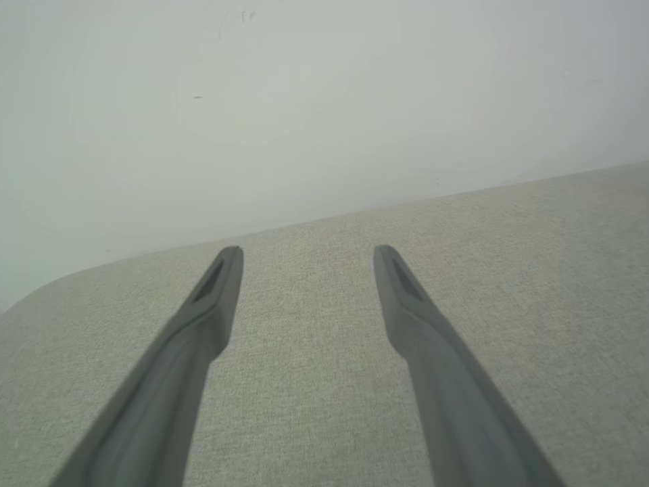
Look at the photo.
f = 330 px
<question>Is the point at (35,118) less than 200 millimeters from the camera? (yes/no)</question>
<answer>No.</answer>
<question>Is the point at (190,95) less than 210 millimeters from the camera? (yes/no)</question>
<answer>No.</answer>
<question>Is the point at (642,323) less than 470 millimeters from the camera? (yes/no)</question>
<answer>Yes.</answer>
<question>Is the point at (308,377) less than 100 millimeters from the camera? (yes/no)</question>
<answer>No.</answer>
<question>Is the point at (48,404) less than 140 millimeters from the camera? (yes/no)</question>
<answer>No.</answer>
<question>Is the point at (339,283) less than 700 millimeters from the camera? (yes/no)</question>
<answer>Yes.</answer>
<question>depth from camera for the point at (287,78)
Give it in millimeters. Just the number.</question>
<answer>500</answer>
